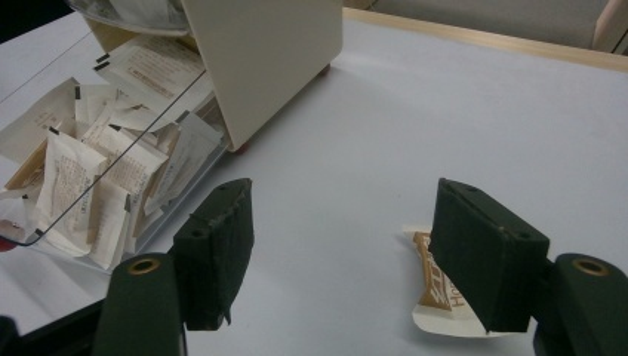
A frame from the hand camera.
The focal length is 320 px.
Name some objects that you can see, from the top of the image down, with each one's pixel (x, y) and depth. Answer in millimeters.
1. clear plastic bin: [77, 63]; 227 mm
2. white paper packet: [151, 70]; 198 mm
3. white paper packet: [91, 100]; 225 mm
4. white paper packet: [55, 110]; 224 mm
5. white paper packet: [128, 113]; 196 mm
6. white paper packet: [196, 138]; 198 mm
7. white paper packet: [65, 199]; 178 mm
8. white paper packet: [114, 200]; 183 mm
9. white paper packet: [443, 310]; 156 mm

